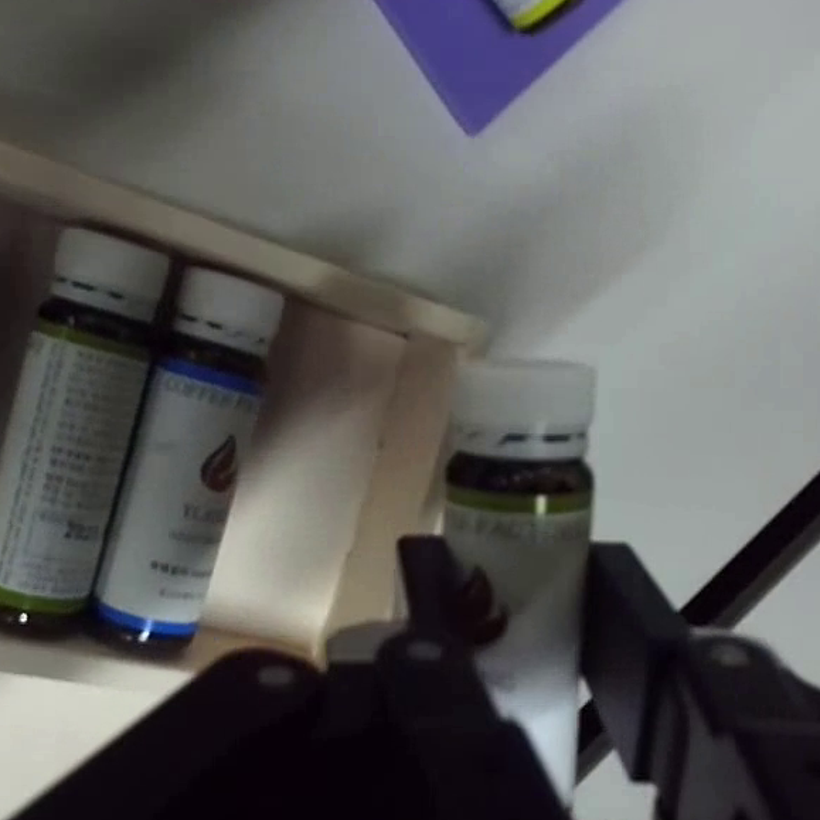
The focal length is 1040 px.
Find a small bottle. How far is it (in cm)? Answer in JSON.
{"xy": [84, 371], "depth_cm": 20.0}
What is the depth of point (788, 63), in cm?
27.5
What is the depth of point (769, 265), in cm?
28.7
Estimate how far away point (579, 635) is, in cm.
17.2
